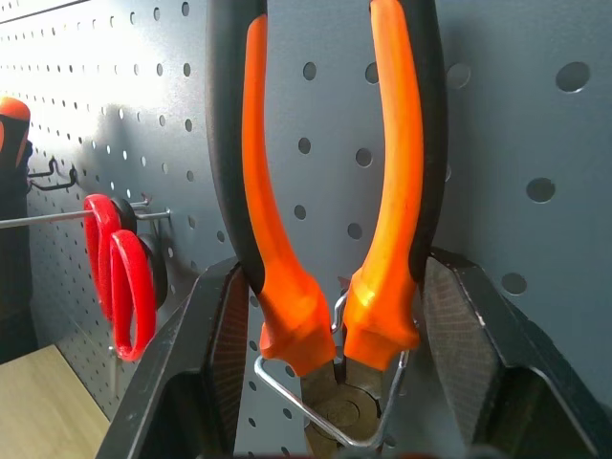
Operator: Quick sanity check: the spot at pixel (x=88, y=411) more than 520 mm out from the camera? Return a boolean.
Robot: False
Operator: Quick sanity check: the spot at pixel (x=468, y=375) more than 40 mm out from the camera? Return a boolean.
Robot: True
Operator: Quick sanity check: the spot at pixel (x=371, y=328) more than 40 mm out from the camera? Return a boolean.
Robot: True
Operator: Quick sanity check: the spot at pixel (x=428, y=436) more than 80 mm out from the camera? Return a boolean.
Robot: True
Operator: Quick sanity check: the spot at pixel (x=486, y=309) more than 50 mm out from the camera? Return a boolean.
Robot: True
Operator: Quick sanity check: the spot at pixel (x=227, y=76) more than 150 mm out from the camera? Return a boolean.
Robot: False
